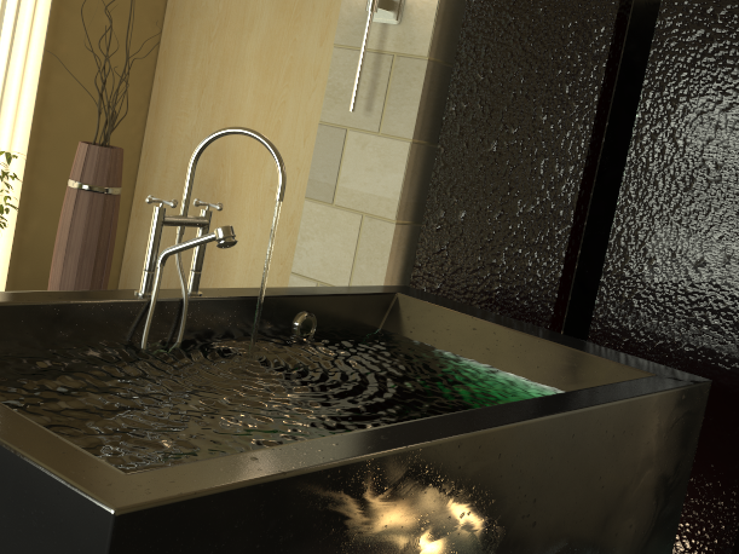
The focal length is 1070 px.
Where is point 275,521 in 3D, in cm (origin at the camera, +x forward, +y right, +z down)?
(163, -14, 37)

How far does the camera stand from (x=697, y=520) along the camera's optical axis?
3385mm

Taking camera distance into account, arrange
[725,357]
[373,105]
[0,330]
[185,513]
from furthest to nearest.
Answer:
[373,105] → [725,357] → [0,330] → [185,513]

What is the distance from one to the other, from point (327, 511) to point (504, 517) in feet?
2.06

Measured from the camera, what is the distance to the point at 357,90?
3994mm

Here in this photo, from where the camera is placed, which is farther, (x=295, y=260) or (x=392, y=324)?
(x=295, y=260)

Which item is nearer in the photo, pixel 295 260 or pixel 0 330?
pixel 0 330

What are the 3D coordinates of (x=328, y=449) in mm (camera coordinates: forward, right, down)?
(1775, -68, 281)

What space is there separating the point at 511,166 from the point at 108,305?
1708 mm

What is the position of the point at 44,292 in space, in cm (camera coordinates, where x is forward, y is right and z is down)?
(248, -76, 4)

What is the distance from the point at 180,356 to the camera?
261cm

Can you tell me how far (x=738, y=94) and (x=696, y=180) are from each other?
286 millimetres

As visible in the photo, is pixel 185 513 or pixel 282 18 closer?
pixel 185 513

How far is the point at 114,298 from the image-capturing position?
2569mm

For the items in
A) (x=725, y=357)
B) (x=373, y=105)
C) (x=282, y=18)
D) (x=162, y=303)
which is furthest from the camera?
(x=282, y=18)

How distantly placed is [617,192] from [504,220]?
1.37 ft

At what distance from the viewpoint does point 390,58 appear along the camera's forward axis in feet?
13.2

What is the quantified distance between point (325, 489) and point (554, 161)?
2.18 metres

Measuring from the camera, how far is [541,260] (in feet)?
12.1

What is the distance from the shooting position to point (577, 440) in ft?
8.00

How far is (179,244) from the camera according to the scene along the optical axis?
2.63 metres

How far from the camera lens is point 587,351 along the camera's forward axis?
313cm

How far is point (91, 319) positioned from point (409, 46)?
76.1 inches
